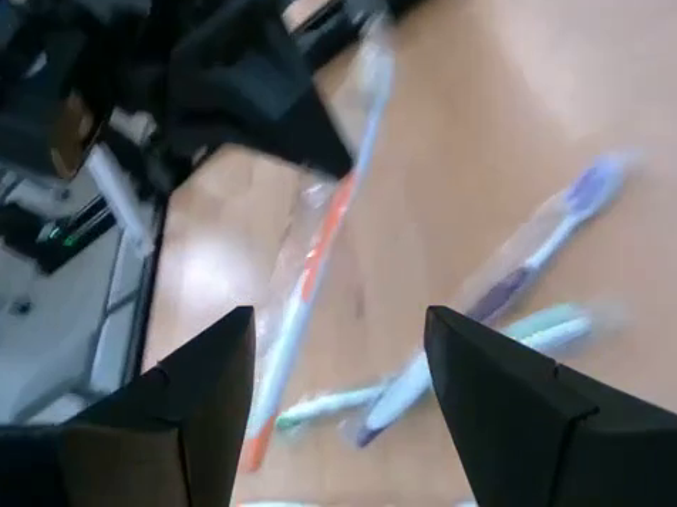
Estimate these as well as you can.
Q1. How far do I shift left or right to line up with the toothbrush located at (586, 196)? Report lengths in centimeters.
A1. 12.8 to the right

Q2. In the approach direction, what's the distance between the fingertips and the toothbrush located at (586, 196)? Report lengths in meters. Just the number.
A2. 0.122

